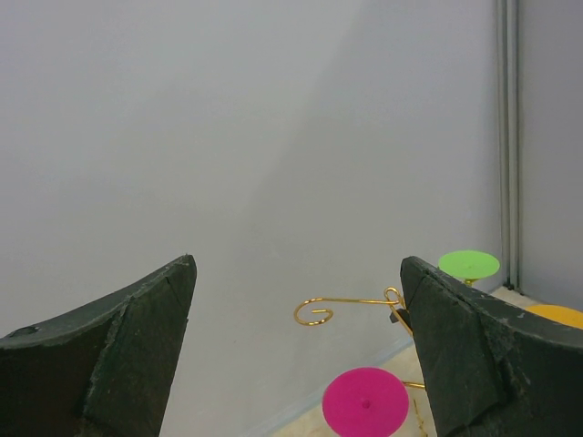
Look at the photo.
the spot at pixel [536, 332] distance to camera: 71 mm.
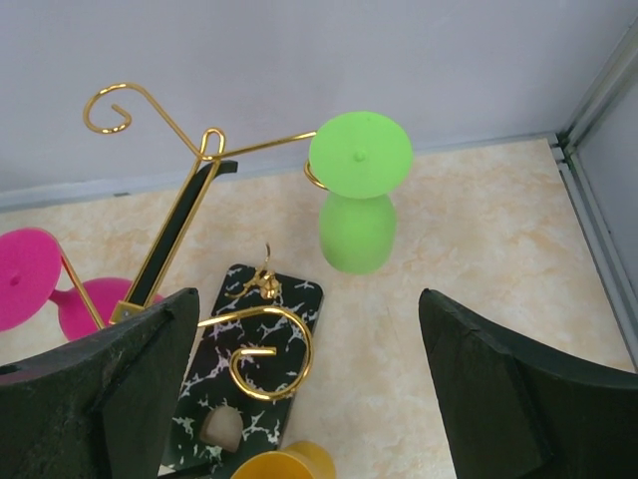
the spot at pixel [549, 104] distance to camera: 561 mm.
